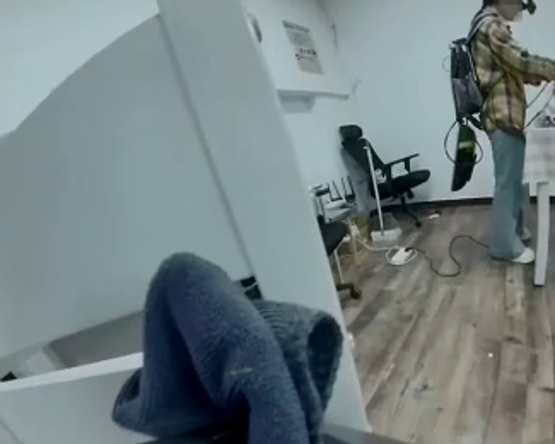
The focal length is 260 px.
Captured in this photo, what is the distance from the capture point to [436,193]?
7.993ft

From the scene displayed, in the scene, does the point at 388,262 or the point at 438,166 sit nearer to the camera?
the point at 388,262

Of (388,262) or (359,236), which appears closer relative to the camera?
(388,262)

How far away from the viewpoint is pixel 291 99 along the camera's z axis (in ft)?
7.474

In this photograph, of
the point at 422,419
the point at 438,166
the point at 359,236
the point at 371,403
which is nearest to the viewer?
the point at 422,419

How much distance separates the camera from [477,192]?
2.147 meters

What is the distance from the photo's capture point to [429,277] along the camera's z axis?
1.268 meters

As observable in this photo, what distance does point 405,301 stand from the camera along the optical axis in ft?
3.717

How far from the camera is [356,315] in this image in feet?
3.821

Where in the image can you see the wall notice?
(299, 48)

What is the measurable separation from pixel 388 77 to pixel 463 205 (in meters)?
1.457

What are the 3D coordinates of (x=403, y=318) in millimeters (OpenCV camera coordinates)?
(567, 404, 1015)

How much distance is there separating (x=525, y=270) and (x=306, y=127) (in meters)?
1.968

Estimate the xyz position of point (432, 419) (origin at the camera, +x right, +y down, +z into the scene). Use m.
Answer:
(0.456, 0.536, 0.521)

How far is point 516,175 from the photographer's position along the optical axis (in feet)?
3.398

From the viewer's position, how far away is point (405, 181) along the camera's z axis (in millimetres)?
2247

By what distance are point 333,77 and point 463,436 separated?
9.621ft

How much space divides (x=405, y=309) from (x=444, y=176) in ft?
6.102
